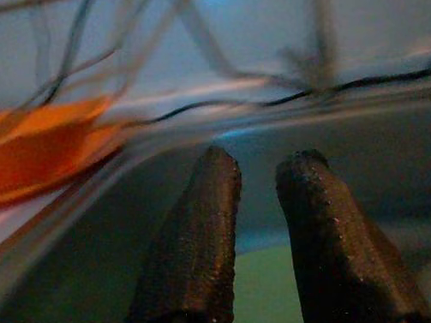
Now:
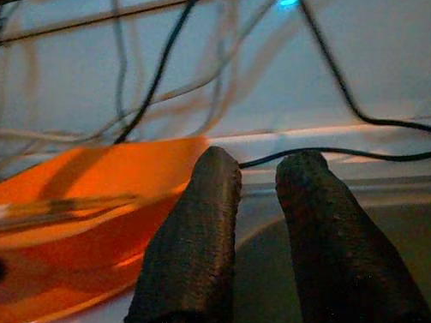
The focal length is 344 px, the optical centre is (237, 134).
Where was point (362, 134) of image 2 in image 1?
[239, 88]
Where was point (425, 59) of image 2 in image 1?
[272, 30]
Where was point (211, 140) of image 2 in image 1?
[122, 102]
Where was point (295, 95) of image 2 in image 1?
[184, 62]
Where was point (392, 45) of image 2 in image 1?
[249, 20]
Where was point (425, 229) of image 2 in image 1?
[271, 145]
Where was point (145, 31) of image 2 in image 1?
[58, 14]
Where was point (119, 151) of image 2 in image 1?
[41, 111]
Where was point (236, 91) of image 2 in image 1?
[138, 61]
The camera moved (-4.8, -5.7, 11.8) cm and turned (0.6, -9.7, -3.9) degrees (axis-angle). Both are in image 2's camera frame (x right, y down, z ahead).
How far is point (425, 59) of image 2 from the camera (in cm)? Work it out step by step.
Same point in image 1: (272, 30)
Lens distortion: small
With the camera's turn undone = (272, 30) rotated by (-0.6, 9.7, 3.9) degrees = (339, 35)
Parallax in x = 339 - 425 = -86 px
Pixels from centre = 339 - 237 = 102 px
Depth = (focal length · move right - pixels from centre · move ahead) / parallax = (344 · (-4.8) - 102 · 11.8) / (-86) = (-1651.2 - 1203.6) / (-86) = -2854.8 / (-86) = 33.2 cm
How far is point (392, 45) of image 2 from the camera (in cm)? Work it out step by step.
Same point in image 1: (249, 20)
Lens distortion: small
With the camera's turn undone = (249, 20) rotated by (-0.6, 9.7, 3.9) degrees = (316, 25)
Parallax in x = 316 - 392 = -76 px
Pixels from centre = 316 - 237 = 79 px
Depth = (focal length · move right - pixels from centre · move ahead) / parallax = (344 · (-4.8) - 79 · 11.8) / (-76) = (-1651.2 - 932.2) / (-76) = -2583.4 / (-76) = 34.0 cm
